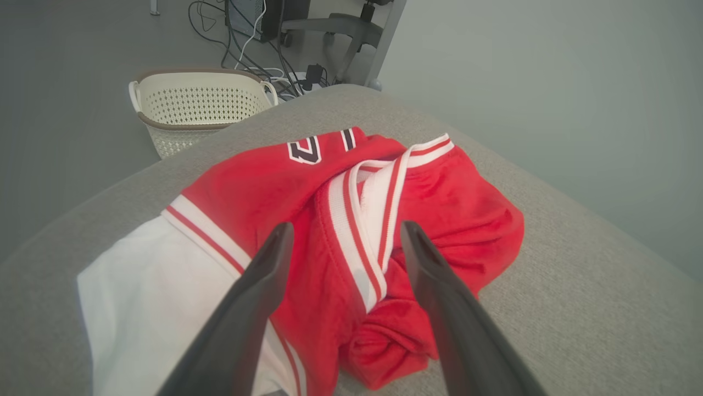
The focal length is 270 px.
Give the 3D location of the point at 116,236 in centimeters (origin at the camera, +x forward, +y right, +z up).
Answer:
(17.2, -15.4, -1.8)

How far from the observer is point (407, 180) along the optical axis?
6.63 inches

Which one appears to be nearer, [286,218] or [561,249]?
[286,218]

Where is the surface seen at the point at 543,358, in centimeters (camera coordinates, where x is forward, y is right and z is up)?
(17.7, 13.0, -10.1)

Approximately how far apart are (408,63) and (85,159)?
0.78 metres

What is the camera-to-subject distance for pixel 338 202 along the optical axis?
0.460ft

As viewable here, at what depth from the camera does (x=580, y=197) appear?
1.977 ft

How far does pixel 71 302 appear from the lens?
0.466ft

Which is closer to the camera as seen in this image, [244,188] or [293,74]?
[244,188]

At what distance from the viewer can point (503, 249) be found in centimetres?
16.2

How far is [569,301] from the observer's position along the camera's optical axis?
0.21 m

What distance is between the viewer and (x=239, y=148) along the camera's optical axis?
24.8 centimetres

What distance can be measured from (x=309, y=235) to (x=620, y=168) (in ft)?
2.32

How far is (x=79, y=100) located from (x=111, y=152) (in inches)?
9.62

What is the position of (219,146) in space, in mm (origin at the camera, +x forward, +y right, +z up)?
(248, -122, 59)

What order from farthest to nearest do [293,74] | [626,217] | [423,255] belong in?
[293,74] > [626,217] > [423,255]

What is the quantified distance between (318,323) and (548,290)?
0.20 metres

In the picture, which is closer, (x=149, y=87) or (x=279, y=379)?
(x=279, y=379)

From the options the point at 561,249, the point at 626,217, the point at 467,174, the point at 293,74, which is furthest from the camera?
the point at 293,74

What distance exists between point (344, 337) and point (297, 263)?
41 mm

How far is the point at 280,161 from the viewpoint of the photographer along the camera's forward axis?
0.17 meters

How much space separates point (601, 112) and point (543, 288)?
1.659ft

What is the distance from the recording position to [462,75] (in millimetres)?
600
